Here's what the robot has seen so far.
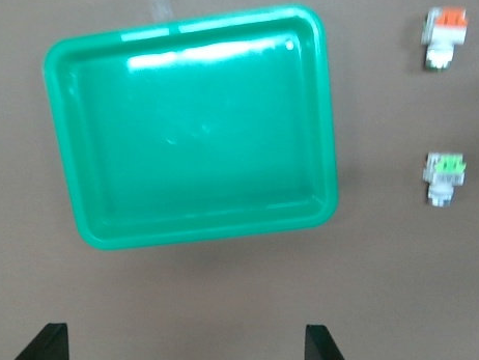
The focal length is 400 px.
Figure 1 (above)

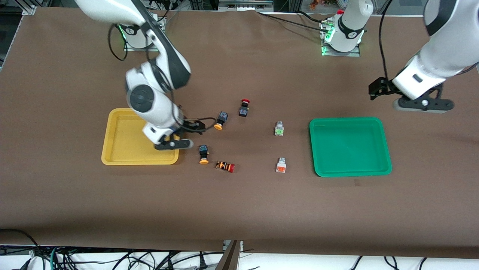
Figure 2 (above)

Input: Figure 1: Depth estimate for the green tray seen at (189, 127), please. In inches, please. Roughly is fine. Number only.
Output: 20
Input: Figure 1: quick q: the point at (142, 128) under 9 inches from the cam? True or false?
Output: False
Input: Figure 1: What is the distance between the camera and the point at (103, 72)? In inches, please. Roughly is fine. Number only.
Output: 19
